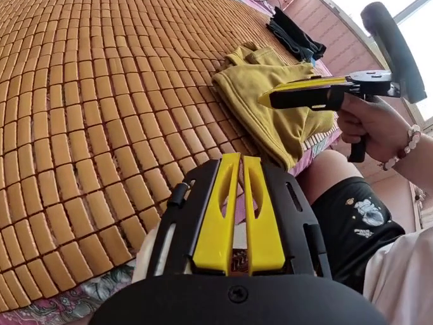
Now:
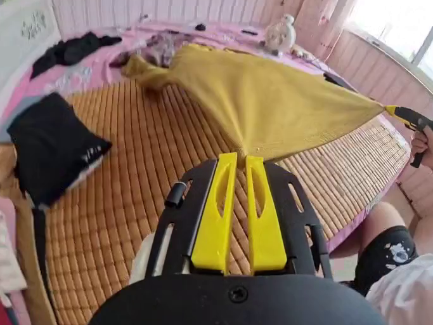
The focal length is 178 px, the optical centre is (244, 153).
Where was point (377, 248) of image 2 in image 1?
[336, 204]
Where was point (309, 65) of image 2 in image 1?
[260, 5]
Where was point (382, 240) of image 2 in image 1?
[341, 194]
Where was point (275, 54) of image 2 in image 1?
out of view
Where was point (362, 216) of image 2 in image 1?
[308, 160]
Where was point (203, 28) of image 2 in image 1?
out of view
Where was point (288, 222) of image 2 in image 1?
on the gripper
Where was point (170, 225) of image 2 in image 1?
on the gripper
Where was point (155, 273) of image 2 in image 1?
on the gripper
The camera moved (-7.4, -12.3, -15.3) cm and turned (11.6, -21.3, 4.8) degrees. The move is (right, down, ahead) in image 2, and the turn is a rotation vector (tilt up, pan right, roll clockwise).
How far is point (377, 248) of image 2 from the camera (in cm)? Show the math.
In image 1: (336, 204)
Lens distortion: too large to triangulate
Estimated depth ≈ 34.5 cm
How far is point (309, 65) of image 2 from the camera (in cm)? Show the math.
In image 1: (260, 5)
Lens distortion: too large to triangulate
Estimated depth ≈ 109.9 cm
